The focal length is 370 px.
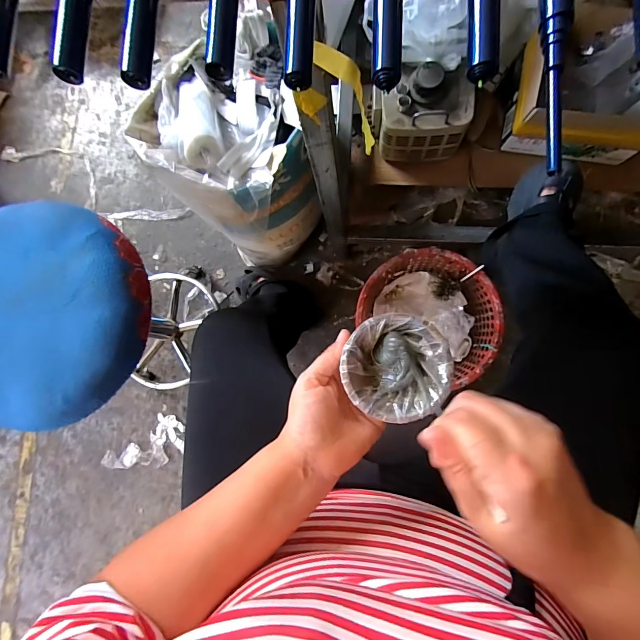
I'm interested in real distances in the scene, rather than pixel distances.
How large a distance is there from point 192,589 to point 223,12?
38.3 centimetres

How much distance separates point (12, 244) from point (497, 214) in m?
1.01

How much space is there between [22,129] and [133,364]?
1.11 metres

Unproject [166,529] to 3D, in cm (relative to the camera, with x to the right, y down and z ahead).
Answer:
(-12.6, 17.2, 30.2)

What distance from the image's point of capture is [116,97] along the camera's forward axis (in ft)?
3.70

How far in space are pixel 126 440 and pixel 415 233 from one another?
0.94 meters

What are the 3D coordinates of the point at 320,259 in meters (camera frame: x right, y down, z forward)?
(0.001, -0.168, 1.018)

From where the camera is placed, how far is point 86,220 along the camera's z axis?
1.701 ft

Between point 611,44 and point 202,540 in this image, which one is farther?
point 611,44

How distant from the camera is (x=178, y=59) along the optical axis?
0.70 meters

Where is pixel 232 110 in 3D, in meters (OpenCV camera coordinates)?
(-0.172, -0.410, 0.720)

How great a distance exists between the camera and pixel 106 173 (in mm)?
1103

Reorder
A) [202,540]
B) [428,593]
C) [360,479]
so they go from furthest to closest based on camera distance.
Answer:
[360,479], [202,540], [428,593]

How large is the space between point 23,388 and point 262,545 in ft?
1.35

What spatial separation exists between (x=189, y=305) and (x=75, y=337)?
0.56 metres

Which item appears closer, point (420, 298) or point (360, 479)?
point (360, 479)

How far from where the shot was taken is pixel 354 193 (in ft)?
3.10

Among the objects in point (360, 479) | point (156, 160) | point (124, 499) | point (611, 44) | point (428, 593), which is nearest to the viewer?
point (428, 593)

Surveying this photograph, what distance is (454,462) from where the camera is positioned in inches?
7.53

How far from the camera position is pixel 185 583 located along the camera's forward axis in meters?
0.27

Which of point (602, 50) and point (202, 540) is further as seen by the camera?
point (602, 50)

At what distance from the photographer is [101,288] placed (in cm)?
50.0

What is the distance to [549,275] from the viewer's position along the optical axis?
22.41 inches
